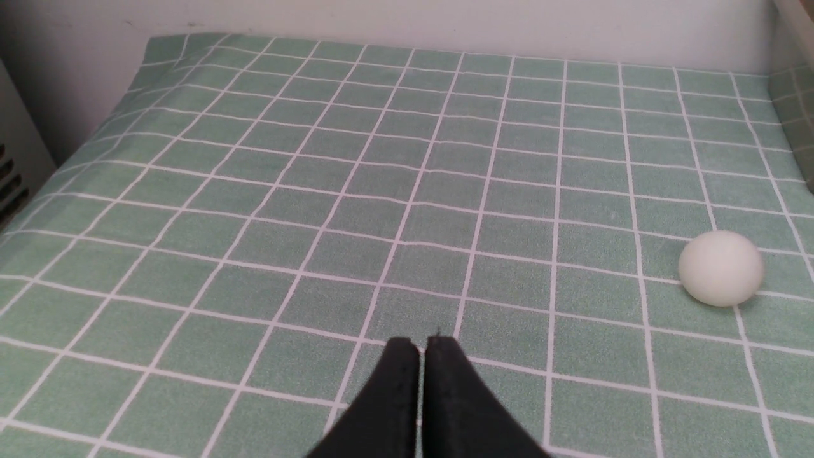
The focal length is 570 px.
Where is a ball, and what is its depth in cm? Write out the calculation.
Pixel: (720, 268)
Endpoints: (721, 229), (721, 306)
Span in pixels = 306 - 229 = 77 px
True span ≈ 3.9 cm
Distance = focal length * true span / span in pixels = 570 * 3.9 / 77 = 28.9 cm
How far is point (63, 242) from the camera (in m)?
0.332
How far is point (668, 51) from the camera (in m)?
0.487
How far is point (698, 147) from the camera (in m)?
0.402
